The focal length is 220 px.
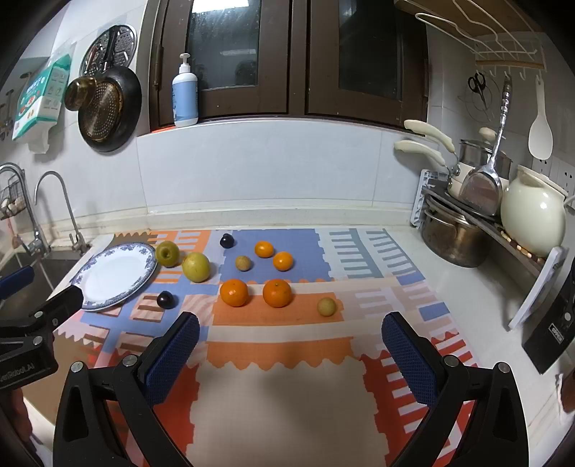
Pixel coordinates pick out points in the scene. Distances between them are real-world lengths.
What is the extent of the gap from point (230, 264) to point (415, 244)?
419mm

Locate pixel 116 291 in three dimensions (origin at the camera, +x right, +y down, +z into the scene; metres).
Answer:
(-0.310, 0.079, 0.297)

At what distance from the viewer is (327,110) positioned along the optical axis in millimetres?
463

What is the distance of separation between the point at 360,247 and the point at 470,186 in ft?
0.92

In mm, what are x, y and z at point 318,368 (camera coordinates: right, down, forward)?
(32, 138, 224)

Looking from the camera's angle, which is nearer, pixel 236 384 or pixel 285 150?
pixel 236 384

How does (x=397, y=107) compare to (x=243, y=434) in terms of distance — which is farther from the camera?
(x=397, y=107)

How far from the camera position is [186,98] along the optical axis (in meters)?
0.37

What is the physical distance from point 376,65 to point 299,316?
617mm

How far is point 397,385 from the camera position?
0.20 metres

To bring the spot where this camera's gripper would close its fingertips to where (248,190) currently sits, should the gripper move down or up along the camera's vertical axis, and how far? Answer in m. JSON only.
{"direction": "up", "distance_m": 0.167}

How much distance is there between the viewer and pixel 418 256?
16.92 inches

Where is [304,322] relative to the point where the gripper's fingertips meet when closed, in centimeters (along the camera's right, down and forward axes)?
(1.7, 6.4, 15.6)

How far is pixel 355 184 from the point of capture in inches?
20.00

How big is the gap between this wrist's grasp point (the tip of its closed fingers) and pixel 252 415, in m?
0.14

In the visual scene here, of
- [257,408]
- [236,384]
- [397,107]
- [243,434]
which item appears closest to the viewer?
[243,434]

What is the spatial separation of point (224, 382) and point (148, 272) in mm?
249

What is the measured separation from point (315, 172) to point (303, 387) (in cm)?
43.1

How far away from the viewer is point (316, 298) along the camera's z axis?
0.32 meters

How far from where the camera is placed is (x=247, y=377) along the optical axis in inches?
8.32

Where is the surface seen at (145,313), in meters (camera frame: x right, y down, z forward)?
(-0.221, 0.101, 0.272)

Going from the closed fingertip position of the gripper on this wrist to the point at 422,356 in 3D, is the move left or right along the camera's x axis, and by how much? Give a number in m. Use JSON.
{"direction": "right", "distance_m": 0.049}

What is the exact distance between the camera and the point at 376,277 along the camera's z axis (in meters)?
0.37

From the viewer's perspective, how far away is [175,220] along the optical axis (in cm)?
49.7

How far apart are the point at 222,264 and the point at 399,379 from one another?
0.34 m

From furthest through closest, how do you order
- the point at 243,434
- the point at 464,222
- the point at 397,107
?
the point at 397,107
the point at 464,222
the point at 243,434

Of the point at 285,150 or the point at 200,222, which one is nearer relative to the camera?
the point at 285,150
